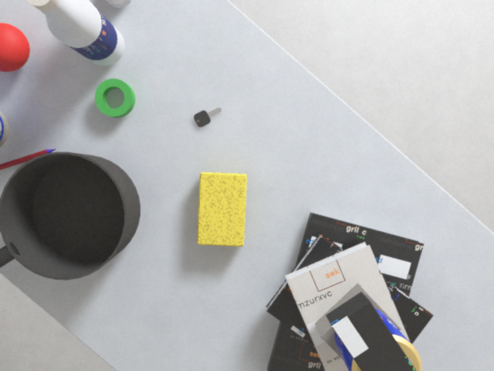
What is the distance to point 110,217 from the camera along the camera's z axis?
0.733 m

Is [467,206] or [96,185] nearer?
[96,185]

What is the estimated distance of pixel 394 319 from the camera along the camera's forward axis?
671 mm

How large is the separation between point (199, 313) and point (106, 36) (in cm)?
41.9

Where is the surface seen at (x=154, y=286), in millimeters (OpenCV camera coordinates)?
(-141, 154, 742)

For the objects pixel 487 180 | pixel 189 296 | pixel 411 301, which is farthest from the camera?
pixel 487 180

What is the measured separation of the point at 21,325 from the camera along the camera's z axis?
5.354ft

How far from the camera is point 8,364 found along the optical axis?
5.374 ft

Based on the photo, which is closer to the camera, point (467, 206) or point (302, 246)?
point (302, 246)

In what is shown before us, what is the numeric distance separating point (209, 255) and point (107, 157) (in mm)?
213

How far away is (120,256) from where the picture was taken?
29.14 inches

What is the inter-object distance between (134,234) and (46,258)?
0.418 feet

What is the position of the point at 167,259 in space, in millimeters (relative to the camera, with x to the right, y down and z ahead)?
(-121, 112, 740)

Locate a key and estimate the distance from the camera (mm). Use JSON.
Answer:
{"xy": [204, 117], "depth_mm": 727}

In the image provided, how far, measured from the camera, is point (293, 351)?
0.724 m

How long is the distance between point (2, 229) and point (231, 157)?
0.329m

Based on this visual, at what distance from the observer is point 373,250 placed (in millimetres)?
716

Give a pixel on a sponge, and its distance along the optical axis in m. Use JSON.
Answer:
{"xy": [221, 209], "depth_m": 0.706}

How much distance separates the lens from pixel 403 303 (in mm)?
698
